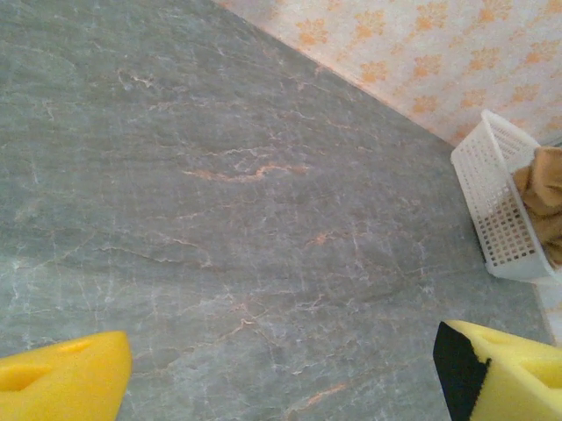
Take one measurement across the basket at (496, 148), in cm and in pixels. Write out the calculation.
Real size ≈ 32.8 cm
Edges: (488, 111), (517, 280)
Apparent size = √((517 - 488)² + (280 - 111)²) = 171 px
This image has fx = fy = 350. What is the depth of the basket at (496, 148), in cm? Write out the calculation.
Distance = focal length · real size / apparent size = 350 · 32.8 / 171 = 67.1 cm
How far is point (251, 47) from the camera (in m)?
0.521
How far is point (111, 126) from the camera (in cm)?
34.4
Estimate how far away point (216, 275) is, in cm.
34.0
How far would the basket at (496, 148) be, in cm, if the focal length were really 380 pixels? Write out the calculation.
Distance = focal length · real size / apparent size = 380 · 32.8 / 171 = 72.9 cm
